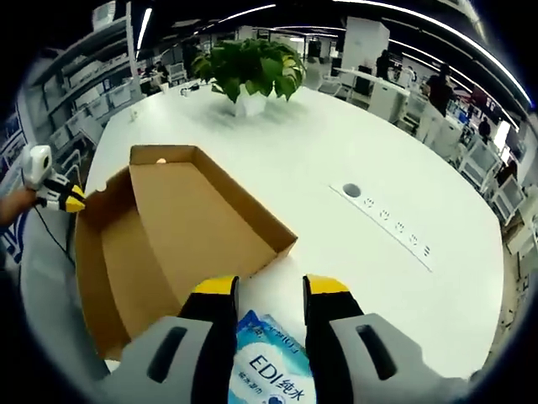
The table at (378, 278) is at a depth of 8.6 in.
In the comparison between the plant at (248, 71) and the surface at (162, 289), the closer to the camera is the surface at (162, 289).
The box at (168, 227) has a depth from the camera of 7.7 in.
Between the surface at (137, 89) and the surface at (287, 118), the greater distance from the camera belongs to the surface at (137, 89).
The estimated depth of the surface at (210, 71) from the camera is 16.6 in.
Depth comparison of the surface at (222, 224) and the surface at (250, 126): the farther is the surface at (250, 126).
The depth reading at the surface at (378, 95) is 80.5 in.
